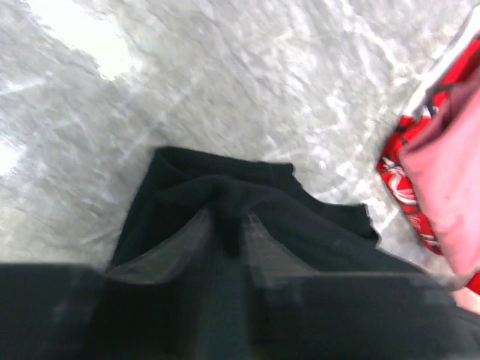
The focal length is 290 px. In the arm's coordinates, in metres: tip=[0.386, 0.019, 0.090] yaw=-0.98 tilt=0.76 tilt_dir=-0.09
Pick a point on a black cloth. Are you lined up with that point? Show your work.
Black cloth: pixel (192, 262)
Spot straight below the gripper: (189, 186)
Gap right in the image ≈ -0.034 m
Gap up in the image ≈ 0.007 m, ignoring height (the point only appears below the landing spot because of the viewpoint)
Image right, in the arm's axes = (cos(yaw), sin(yaw)) = (cos(-0.98), sin(-0.98)) = (0.557, -0.830)
Image up, in the arm's axes = (-sin(yaw), cos(yaw)) = (0.830, 0.557)
Move = gap right × image right + gap up × image up = -0.034 × (0.557, -0.830) + 0.007 × (0.830, 0.557) = (-0.013, 0.032) m
Target = tip + move = (0.386, 0.019) + (-0.013, 0.032) = (0.373, 0.051) m
Distance to move = √((-0.013)² + 0.032²) = 0.035 m
Lined up (within 0.02 m)? 0.035 ≥ 0.02, so no
